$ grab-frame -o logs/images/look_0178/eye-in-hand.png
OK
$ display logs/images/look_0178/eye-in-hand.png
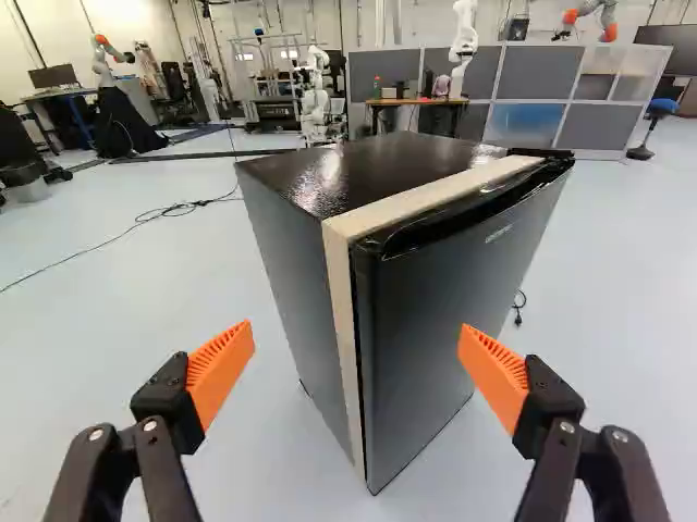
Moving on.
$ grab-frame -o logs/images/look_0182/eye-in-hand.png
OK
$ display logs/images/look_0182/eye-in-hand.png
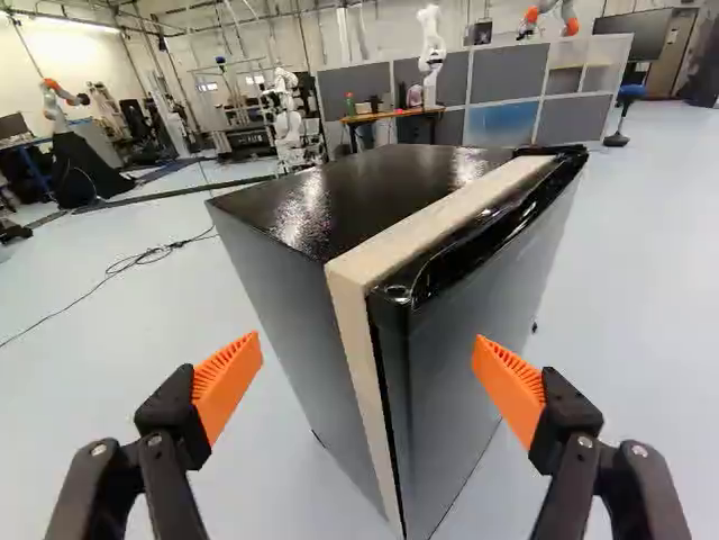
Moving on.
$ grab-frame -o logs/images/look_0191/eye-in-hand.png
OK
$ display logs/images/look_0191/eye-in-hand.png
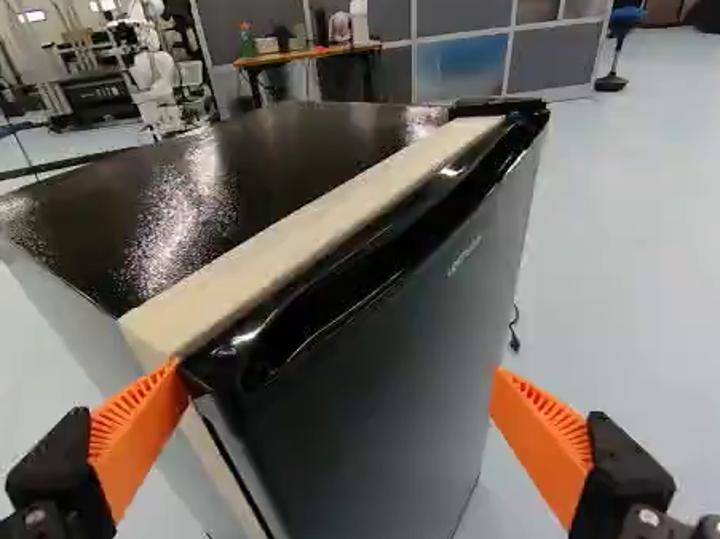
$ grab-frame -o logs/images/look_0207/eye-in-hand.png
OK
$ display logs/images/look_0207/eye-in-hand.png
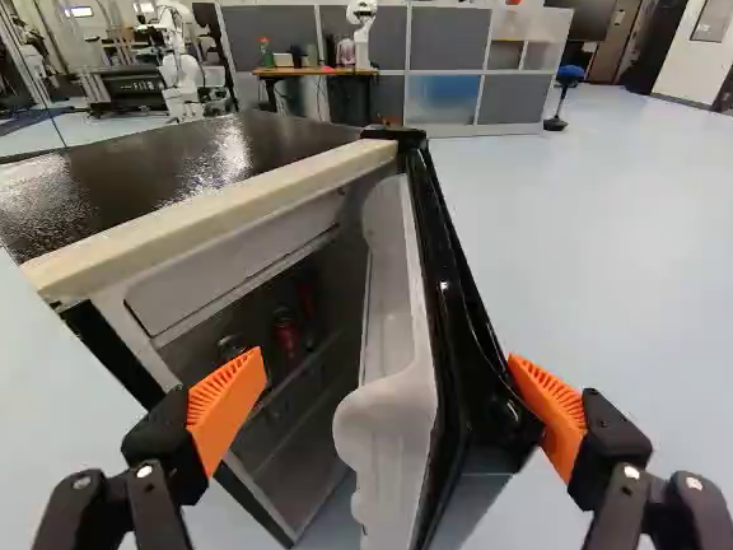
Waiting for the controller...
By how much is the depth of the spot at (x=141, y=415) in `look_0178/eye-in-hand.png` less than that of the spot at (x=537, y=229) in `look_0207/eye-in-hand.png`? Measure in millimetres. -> 1768 mm
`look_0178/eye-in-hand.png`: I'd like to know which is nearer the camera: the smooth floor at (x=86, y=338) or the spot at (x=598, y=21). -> the smooth floor at (x=86, y=338)
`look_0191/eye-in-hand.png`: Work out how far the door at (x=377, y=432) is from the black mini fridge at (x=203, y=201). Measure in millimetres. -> 235 mm
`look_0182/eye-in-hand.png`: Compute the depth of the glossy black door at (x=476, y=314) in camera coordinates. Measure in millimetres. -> 292 mm
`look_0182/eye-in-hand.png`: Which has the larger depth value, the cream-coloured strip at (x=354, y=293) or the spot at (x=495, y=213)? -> the spot at (x=495, y=213)
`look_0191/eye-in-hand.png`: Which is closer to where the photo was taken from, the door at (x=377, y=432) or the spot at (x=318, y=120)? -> the door at (x=377, y=432)
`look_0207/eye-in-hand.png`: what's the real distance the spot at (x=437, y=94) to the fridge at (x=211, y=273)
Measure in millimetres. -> 3728 mm
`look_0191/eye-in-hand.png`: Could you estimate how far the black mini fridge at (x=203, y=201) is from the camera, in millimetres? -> 314 mm
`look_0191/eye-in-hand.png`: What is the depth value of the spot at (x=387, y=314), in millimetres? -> 244 mm
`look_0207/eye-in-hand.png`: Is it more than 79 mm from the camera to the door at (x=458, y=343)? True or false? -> true
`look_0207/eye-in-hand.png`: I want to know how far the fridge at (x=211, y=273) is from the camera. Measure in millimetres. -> 391 mm
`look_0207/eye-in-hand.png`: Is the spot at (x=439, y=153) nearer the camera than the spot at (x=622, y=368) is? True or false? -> false
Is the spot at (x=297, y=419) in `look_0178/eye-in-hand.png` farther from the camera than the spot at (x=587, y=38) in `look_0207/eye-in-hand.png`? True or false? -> false
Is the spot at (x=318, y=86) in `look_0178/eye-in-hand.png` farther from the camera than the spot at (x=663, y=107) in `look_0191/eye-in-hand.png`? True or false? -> false
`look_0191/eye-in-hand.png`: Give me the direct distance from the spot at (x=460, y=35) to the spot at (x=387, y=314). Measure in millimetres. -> 3806 mm
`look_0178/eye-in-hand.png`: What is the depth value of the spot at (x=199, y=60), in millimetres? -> 5711 mm
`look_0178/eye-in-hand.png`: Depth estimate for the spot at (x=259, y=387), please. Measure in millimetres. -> 952 mm
